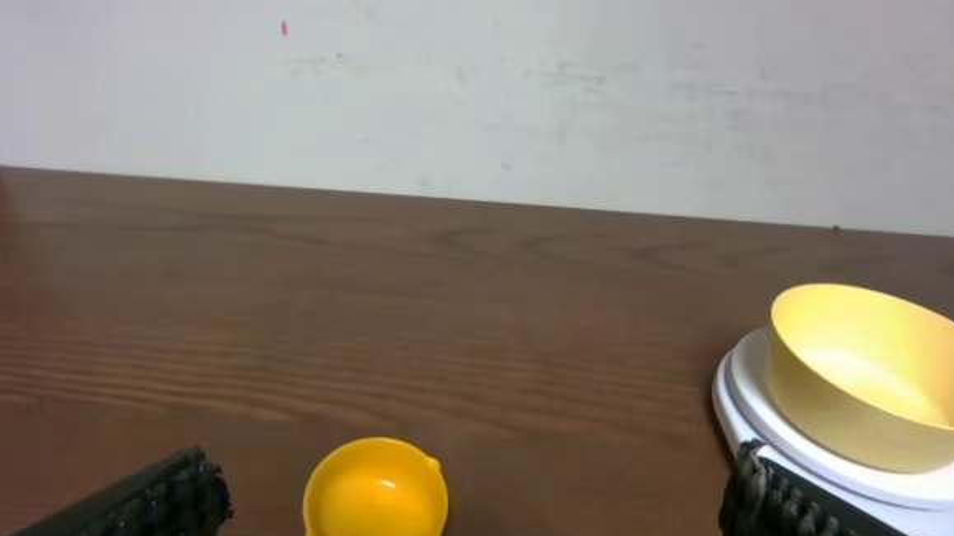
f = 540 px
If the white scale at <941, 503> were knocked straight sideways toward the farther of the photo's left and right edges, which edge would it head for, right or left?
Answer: left
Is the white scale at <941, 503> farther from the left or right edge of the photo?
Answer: left
